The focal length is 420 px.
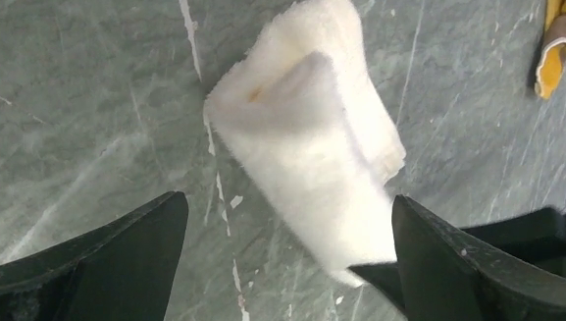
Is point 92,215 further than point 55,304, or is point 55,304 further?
point 92,215

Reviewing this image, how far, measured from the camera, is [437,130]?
37.6 centimetres

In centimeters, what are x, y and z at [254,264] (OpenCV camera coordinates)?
(-1.8, 6.7, 27.6)

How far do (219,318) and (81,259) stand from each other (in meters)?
0.197

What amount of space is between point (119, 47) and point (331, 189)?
118 mm

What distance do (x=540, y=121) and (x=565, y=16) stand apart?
0.425 feet

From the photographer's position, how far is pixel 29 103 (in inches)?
7.08

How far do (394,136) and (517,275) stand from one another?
9.14 inches

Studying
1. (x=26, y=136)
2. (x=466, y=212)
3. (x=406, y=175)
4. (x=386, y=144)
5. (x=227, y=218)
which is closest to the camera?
(x=26, y=136)

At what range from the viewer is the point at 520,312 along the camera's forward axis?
0.202 feet

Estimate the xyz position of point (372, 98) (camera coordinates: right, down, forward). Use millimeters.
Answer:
(59, -41, 274)

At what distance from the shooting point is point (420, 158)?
369 mm

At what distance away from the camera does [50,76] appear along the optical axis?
182 millimetres

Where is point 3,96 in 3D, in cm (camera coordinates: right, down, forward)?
(-11.2, -2.6, 17.4)

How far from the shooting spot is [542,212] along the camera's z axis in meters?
0.235

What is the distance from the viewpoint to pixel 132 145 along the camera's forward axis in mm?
210

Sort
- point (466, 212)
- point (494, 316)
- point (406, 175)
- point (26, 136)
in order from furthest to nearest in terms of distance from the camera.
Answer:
point (466, 212) > point (406, 175) > point (26, 136) > point (494, 316)

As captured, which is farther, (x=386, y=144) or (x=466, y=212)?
(x=466, y=212)

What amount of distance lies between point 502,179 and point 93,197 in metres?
0.450

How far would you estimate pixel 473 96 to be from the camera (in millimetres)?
403

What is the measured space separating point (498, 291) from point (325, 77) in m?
0.127

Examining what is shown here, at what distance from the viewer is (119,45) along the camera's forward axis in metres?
0.196

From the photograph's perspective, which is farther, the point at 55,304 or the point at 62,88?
the point at 62,88
